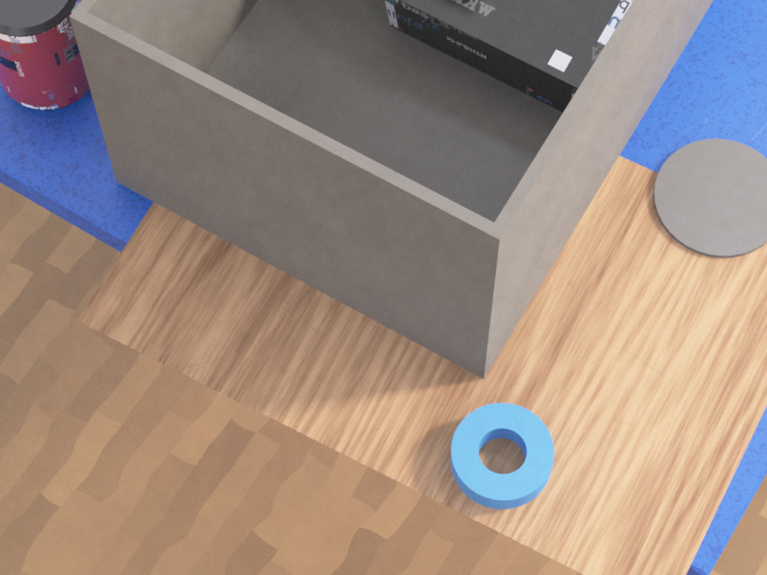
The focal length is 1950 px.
point (231, 80) compared to point (242, 530), nearer	point (231, 80)
the coaster @ (714, 198) distance from viewpoint	1.38 m
depth to point (556, 259)	1.36 m
point (23, 409) z-depth	2.30 m
